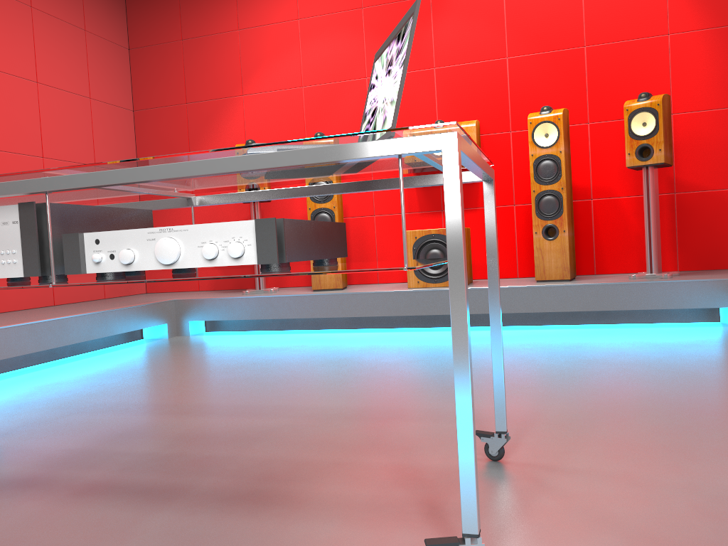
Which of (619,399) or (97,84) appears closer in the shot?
(619,399)

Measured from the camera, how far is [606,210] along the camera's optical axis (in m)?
4.14

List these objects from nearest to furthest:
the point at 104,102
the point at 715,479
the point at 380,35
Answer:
the point at 715,479 < the point at 380,35 < the point at 104,102

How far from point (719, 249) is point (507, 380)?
7.98 feet

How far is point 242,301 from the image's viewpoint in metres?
4.08

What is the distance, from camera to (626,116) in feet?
11.8

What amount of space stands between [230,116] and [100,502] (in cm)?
397

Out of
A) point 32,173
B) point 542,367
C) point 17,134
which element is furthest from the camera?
point 17,134

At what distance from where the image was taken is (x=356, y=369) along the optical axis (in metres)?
2.70

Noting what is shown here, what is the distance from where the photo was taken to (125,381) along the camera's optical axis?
2732 mm

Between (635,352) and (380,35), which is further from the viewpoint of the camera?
(380,35)

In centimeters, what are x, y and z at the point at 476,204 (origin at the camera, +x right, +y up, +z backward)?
(78, 48, -439)

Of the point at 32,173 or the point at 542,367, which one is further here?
the point at 542,367

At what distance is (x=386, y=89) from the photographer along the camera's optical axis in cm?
130

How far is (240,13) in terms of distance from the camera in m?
4.84

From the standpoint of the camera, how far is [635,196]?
4.09 metres

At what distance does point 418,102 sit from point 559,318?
1.83 meters

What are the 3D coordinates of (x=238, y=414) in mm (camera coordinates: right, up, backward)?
(-408, -459, -2051)

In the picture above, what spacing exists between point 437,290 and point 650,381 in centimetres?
165

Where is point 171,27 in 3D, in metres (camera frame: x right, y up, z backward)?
(-1.53, 1.96, -5.02)

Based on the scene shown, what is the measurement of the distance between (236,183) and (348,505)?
30.1 inches

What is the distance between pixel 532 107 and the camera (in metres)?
4.24

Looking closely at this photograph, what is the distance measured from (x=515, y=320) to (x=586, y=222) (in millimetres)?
936
